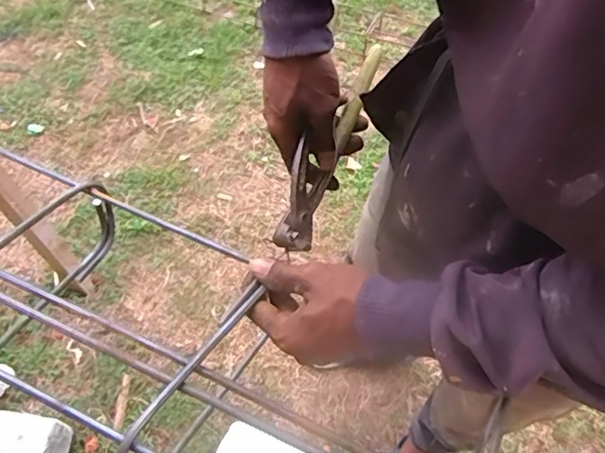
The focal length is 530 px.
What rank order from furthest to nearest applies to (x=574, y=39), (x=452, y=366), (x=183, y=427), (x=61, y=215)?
(x=61, y=215) → (x=183, y=427) → (x=452, y=366) → (x=574, y=39)

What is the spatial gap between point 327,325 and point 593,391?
0.17 m

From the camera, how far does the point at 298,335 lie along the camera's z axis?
37.7 cm

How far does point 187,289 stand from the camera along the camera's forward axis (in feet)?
4.41

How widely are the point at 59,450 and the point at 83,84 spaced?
122.6 cm

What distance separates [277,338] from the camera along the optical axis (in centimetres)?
38.5

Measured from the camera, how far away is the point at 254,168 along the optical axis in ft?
5.24

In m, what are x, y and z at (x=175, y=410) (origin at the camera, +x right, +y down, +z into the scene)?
(-0.270, 0.397, 1.160)

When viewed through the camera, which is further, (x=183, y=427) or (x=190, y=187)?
(x=190, y=187)

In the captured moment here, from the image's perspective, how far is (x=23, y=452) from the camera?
3.383ft

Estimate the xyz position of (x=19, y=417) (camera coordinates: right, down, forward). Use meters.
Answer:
(-0.544, 0.370, 1.068)

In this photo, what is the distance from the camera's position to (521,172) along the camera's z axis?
22.0cm

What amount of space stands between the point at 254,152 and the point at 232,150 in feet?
0.24

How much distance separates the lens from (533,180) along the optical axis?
8.52 inches

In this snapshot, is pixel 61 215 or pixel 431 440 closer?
pixel 431 440

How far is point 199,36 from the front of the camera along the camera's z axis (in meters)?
1.99

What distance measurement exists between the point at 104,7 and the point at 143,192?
38.81 inches

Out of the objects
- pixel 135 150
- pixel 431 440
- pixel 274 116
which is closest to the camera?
pixel 274 116

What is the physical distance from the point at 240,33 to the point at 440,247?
68.76 inches

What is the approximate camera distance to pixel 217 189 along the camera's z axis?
1.55 meters

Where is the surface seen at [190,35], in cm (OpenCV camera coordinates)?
(-40.5, -69.6, 199.3)

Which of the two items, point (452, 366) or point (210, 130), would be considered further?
point (210, 130)

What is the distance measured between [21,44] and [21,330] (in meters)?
1.22
